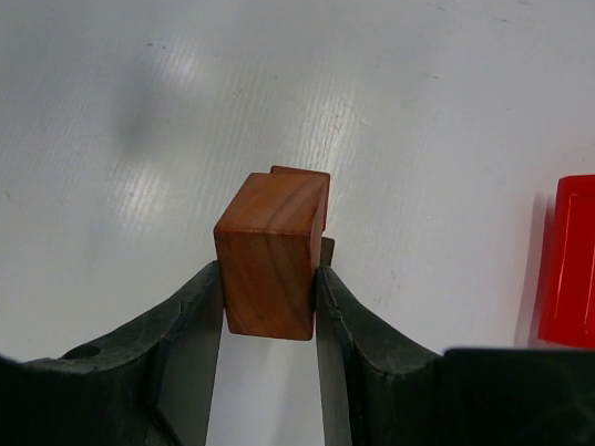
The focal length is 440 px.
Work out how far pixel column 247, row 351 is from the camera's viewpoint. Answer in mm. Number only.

295

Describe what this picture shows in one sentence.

A black two-fingered gripper is around a reddish-brown wooden block above a pale surface, with a red object at the right edge.

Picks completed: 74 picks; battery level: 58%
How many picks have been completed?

74 picks

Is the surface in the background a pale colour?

Yes, it is pale grey.

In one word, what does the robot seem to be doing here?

Grasping

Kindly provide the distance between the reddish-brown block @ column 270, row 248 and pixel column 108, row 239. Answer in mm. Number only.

208

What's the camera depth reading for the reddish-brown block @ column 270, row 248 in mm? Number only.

128

